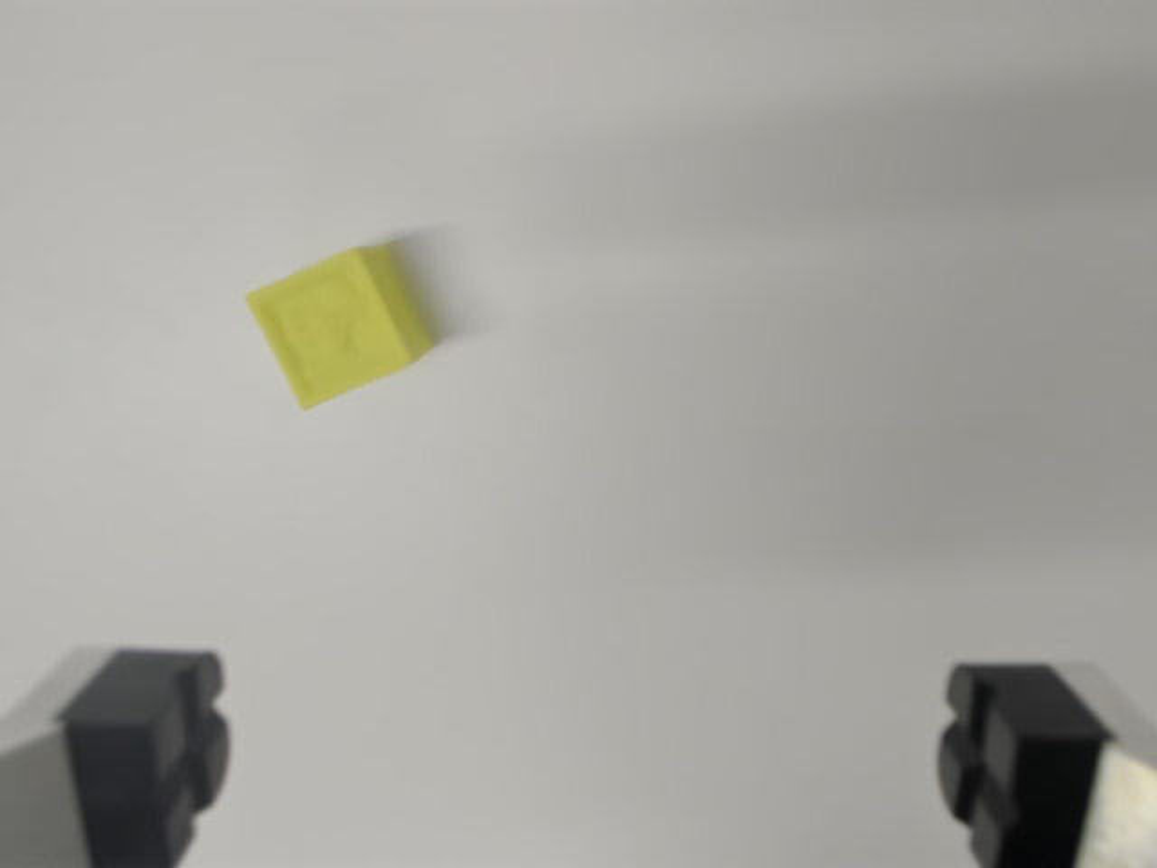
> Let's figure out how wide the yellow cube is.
7.1 cm
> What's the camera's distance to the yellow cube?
39.5 cm
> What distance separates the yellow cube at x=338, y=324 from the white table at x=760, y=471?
21.2 cm
